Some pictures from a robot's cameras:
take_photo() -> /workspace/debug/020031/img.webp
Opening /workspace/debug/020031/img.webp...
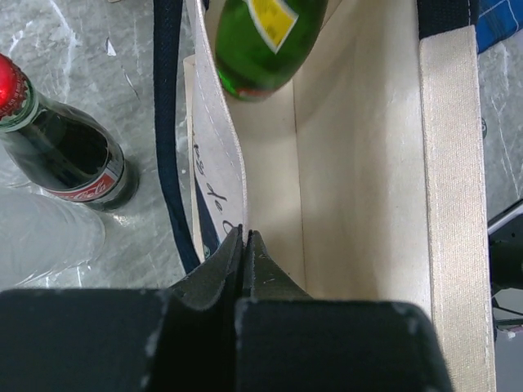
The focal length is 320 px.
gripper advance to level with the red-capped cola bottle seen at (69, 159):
52 millimeters
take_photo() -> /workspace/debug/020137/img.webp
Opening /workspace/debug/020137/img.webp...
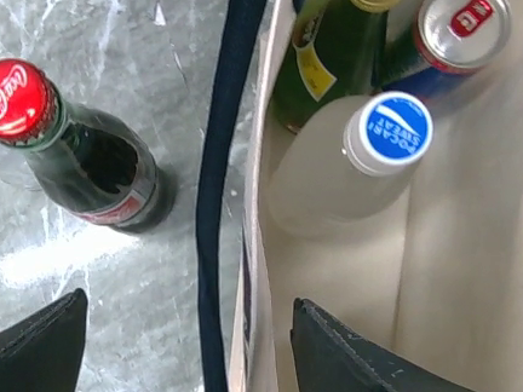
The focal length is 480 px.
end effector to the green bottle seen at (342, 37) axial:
168 millimeters
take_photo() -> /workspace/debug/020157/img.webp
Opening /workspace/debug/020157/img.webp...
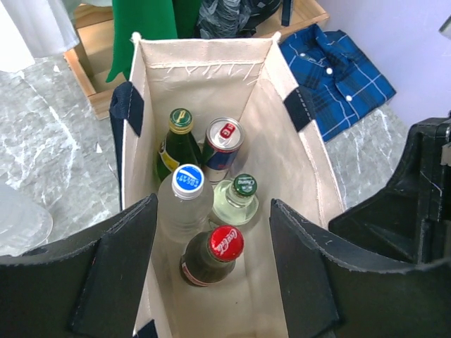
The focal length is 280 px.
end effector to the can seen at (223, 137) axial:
193 millimeters
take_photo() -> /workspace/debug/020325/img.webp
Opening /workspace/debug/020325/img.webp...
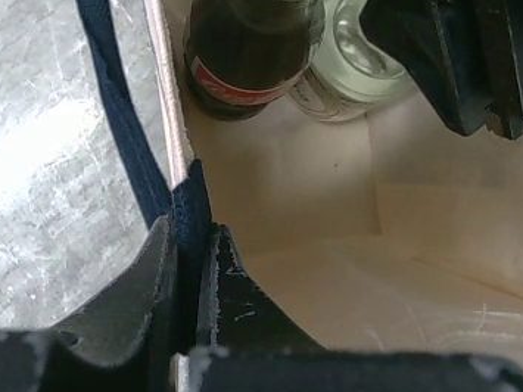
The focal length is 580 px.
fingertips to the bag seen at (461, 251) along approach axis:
62 millimeters
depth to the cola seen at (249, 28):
193 millimeters
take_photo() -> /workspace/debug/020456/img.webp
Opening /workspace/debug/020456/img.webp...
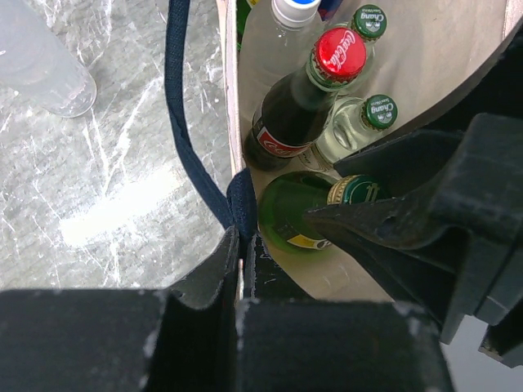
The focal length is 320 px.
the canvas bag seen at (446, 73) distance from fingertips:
201 millimeters
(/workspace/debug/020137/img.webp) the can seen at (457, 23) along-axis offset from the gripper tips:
183 millimeters
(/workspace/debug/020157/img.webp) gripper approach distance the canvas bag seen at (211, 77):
193 millimeters
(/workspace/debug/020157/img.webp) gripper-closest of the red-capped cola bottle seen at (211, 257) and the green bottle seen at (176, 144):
the red-capped cola bottle
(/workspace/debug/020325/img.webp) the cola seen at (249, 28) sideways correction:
right: 14 millimeters
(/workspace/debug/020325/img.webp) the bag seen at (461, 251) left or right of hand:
right
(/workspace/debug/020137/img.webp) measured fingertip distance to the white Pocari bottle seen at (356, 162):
94 millimeters
